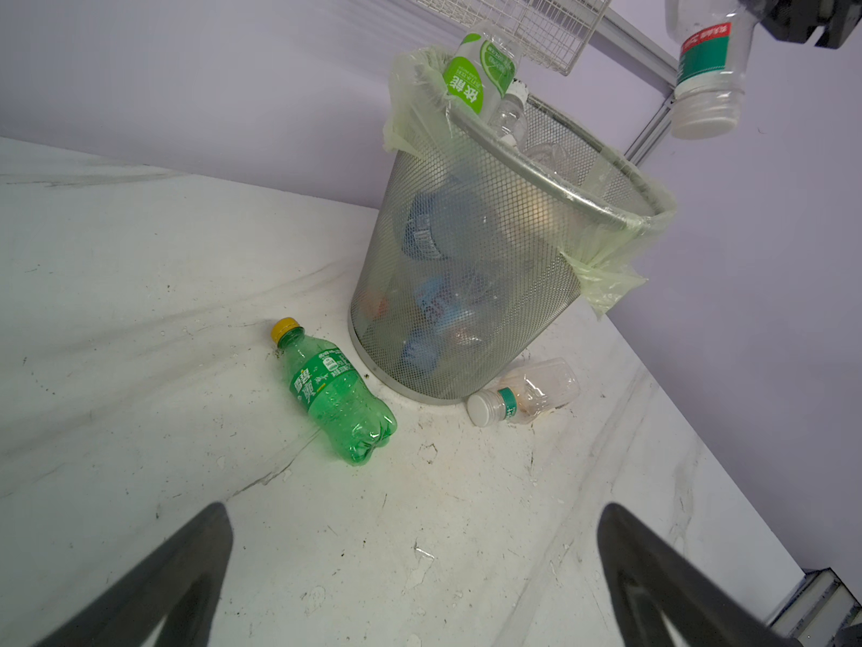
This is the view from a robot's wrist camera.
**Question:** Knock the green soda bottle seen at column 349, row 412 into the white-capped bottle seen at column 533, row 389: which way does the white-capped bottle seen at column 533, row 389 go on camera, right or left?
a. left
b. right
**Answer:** b

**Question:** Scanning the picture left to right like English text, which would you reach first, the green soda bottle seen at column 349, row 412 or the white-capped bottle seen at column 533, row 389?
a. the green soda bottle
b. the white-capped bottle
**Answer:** a

